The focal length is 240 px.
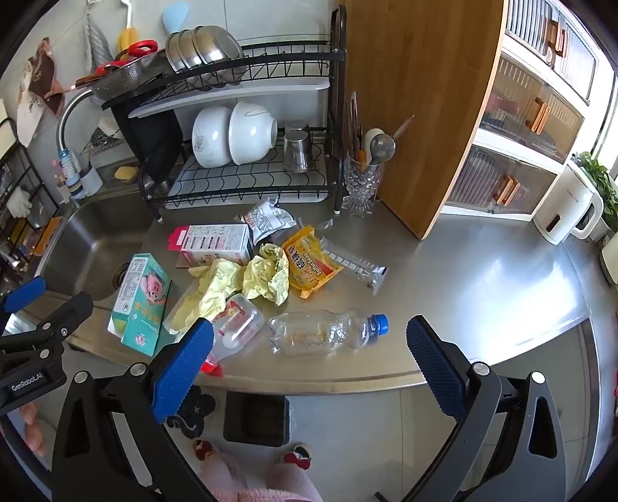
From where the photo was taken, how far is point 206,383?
0.290 metres

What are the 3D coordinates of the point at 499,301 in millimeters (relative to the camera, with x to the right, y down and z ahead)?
(380, 96, 352)

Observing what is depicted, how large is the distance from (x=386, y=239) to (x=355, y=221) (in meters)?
0.071

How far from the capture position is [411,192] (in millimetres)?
401

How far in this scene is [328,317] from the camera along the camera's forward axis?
34.5 centimetres

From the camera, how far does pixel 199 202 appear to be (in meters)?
0.461

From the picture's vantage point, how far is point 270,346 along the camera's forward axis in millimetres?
328

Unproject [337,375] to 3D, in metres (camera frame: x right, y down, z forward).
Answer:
(0.040, 0.171, 0.303)

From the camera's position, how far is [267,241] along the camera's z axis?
0.445m

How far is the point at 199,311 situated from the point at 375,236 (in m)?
0.336

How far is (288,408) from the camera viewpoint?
2.154ft

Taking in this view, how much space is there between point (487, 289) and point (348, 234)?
30.8cm

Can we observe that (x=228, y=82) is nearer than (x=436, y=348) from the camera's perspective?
No

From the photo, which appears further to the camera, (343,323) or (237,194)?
(237,194)

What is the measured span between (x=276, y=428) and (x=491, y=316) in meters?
0.766

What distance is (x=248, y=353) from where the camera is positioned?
1.053 ft

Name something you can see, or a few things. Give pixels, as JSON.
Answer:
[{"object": "white kettle", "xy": [568, 209]}, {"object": "blue-capped clear bottle", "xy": [325, 332]}]

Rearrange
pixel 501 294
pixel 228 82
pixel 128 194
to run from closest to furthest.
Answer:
1. pixel 228 82
2. pixel 501 294
3. pixel 128 194
